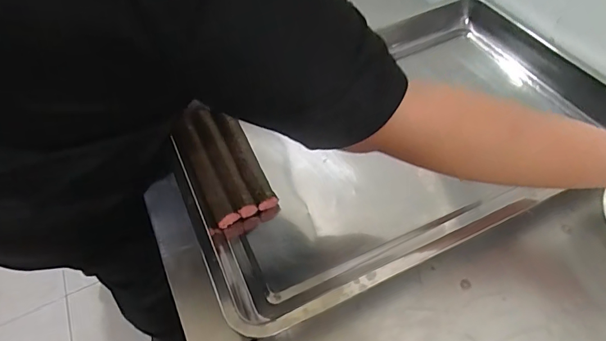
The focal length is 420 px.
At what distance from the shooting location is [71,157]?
43.3cm

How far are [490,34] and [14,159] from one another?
735 millimetres

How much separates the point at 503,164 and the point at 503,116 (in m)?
0.050

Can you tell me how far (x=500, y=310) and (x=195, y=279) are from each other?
0.339 meters

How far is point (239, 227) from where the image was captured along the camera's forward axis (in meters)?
0.545

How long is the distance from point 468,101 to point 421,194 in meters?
0.201

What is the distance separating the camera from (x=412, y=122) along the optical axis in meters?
0.359

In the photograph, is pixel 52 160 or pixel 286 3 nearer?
pixel 286 3

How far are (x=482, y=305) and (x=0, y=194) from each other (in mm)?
529

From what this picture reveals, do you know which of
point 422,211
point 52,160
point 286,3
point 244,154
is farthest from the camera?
point 244,154

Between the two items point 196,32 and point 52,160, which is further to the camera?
point 52,160

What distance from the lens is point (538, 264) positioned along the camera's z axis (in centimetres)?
48.2

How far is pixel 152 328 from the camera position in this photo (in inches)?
40.86

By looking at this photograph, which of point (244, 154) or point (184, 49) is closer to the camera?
point (184, 49)

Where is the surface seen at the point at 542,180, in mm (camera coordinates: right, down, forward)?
(222, 10, 390)

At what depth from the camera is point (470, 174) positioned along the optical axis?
1.297 feet

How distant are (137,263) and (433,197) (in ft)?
1.693

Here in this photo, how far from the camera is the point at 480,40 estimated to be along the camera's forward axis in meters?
0.748

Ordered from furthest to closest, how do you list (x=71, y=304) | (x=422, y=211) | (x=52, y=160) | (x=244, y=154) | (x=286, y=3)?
(x=71, y=304), (x=244, y=154), (x=422, y=211), (x=52, y=160), (x=286, y=3)

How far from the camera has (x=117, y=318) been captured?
135.7 centimetres

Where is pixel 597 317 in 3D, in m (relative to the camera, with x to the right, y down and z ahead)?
(0.306, 0.152, 0.437)

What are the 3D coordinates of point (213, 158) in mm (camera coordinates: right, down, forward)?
(-124, -16, 585)

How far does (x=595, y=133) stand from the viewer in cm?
35.3
